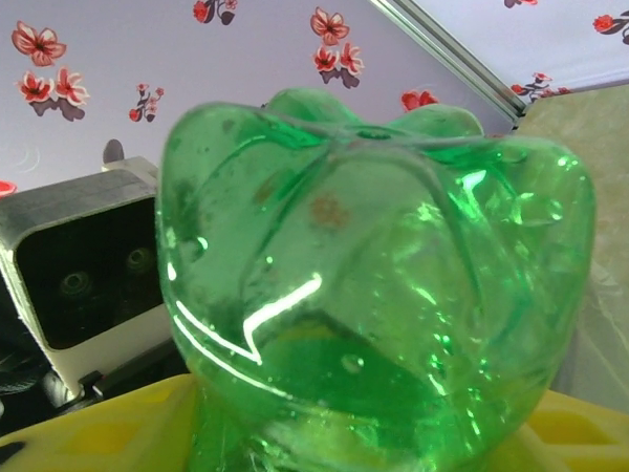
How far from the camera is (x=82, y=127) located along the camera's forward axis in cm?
64.6

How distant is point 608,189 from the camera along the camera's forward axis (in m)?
0.52

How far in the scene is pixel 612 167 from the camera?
1.731 feet

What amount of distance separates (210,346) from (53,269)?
0.211ft

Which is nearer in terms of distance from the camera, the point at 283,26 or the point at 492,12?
the point at 492,12

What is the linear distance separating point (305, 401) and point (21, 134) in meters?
0.74

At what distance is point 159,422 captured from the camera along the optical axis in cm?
7.0

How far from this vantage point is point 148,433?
6.7 cm

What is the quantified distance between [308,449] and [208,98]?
27.45 inches

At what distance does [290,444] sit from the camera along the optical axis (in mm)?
64

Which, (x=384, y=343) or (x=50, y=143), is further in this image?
(x=50, y=143)

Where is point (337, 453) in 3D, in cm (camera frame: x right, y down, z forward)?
(0.3, 3.3, 6.2)

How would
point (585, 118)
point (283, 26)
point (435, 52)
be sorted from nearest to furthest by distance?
point (585, 118), point (283, 26), point (435, 52)

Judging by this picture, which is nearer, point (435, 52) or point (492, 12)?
point (492, 12)

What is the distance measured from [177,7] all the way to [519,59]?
57.4 centimetres

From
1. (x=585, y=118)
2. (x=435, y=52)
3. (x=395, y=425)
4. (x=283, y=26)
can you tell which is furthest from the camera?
(x=435, y=52)

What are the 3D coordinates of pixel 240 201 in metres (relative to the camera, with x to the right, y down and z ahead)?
(-0.013, -0.006, 0.070)

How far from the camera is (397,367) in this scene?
0.199ft

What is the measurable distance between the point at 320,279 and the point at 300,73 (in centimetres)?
71.2

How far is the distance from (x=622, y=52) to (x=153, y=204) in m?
0.68

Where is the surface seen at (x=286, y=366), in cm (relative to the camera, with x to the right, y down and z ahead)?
(-0.4, 2.0, 6.2)

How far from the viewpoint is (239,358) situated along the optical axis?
6.4 cm

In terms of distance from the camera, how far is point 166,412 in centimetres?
7.3
